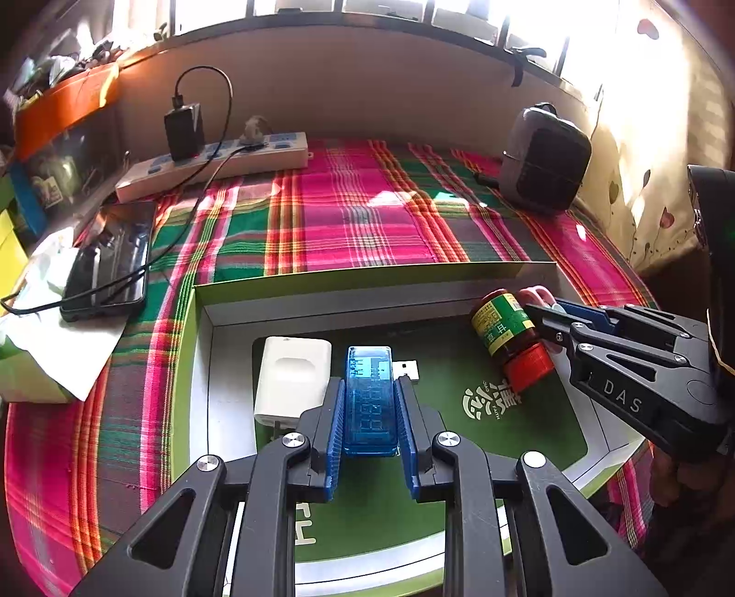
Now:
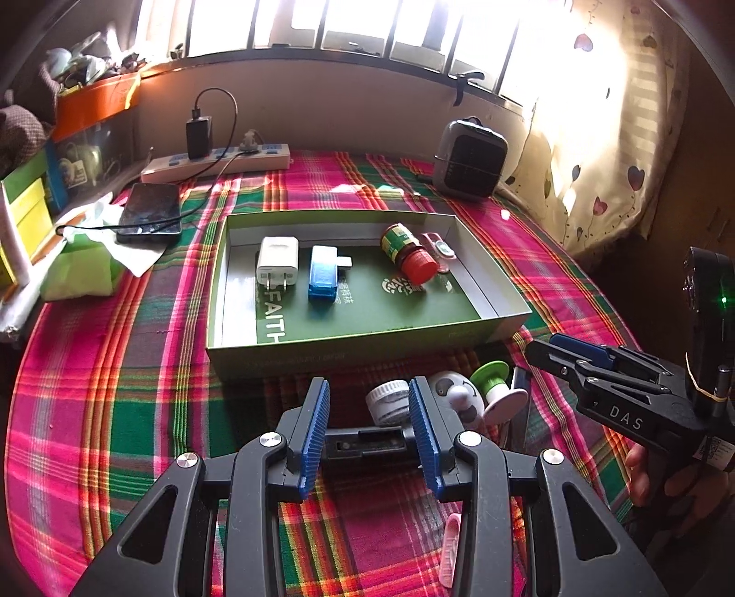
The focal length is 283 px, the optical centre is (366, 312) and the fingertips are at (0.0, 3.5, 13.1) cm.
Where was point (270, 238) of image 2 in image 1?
[279, 336]
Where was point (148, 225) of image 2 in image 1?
[99, 292]
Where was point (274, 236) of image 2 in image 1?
[285, 323]
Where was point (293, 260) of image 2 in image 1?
[318, 392]
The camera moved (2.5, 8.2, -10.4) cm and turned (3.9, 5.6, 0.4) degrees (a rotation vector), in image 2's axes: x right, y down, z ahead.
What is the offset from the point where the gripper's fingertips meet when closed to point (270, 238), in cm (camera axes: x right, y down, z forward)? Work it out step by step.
Same point in image 1: (279, 336)
Lens distortion: small
Corrected for the turn = (279, 336) rotated by (-3.9, -5.6, -0.4) degrees = (247, 358)
Parallax in y = 358 - 238 = 120 px
Pixels from centre = 358 - 312 = 46 px
Depth = (focal length * move down - pixels from centre * move ahead) / parallax = (283 * 8.2 - 46 * (-10.4)) / 120 = (2320.6 - (-478.4)) / 120 = 2799 / 120 = 23.3 cm
Right of the camera: about -8.4 cm
Down from the camera: about -6.5 cm
From the fingertips = (right, down, depth) - fingertips = (-8.4, -6.5, 23.3) - (0.0, 3.5, 13.1) = (-8.4, -10.0, 10.2) cm
Between the fingers? no
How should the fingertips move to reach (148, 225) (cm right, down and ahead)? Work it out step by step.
Same point in image 1: (99, 292)
Lens distortion: too large to triangulate
Depth by eye: about 21.6 cm
Right of the camera: about -22.3 cm
Down from the camera: about -8.8 cm
From the fingertips = (right, down, depth) - fingertips = (-22.3, -8.8, 21.6) - (0.0, 3.5, 13.1) = (-22.3, -12.3, 8.5) cm
Between the fingers? no
